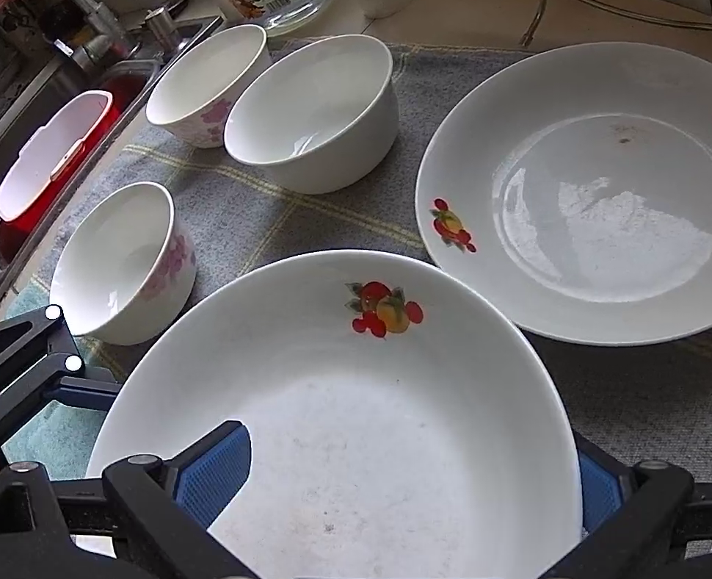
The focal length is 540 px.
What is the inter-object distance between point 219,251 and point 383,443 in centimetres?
22.1

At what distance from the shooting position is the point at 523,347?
126 mm

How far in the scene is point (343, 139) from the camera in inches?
10.57

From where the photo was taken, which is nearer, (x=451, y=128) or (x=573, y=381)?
(x=573, y=381)

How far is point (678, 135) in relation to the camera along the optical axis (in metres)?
0.232

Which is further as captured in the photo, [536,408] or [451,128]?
[451,128]

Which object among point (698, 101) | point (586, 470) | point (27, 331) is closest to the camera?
point (586, 470)

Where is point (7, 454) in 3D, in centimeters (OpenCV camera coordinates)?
(-27.0, 12.2, 34.4)

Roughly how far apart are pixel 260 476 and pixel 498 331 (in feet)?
0.295

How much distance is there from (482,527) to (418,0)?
418 millimetres

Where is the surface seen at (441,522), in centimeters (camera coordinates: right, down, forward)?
(2.2, 6.3, 13.7)

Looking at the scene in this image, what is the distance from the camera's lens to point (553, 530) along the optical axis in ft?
0.345

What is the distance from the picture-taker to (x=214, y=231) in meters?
0.353

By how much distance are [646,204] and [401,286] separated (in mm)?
145

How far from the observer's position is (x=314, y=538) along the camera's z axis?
152mm

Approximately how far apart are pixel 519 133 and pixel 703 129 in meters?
0.098

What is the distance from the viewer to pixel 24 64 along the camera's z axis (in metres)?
1.004

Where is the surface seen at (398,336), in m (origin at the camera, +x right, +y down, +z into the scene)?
(0.012, 0.014, 0.161)

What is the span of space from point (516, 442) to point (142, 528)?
3.58 inches

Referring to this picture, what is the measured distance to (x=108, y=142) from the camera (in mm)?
520

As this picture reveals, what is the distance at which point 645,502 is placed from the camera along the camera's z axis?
72 mm

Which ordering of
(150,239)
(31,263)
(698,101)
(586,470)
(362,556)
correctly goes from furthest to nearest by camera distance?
(31,263) > (150,239) > (698,101) > (362,556) > (586,470)

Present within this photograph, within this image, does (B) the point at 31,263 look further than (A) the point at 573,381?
Yes
